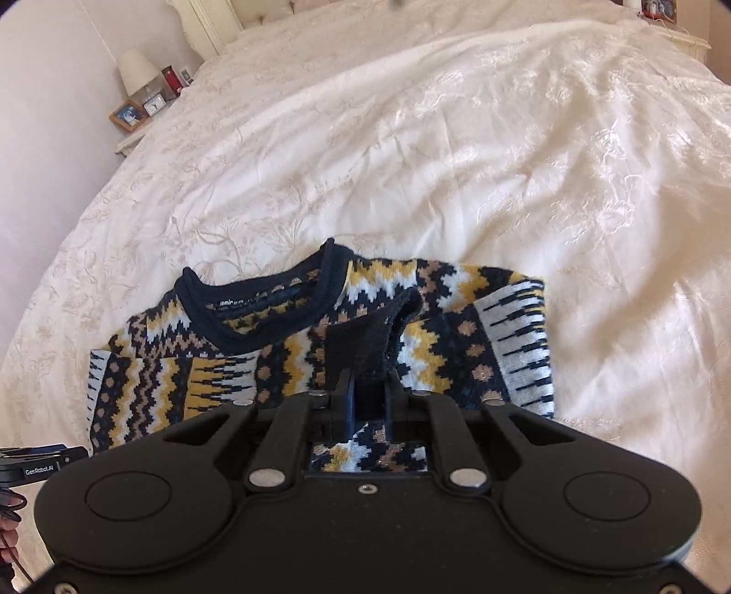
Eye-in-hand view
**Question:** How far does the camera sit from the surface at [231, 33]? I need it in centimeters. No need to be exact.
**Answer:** 115 centimeters

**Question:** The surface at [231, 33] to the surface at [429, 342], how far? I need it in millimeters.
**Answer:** 1736 millimeters

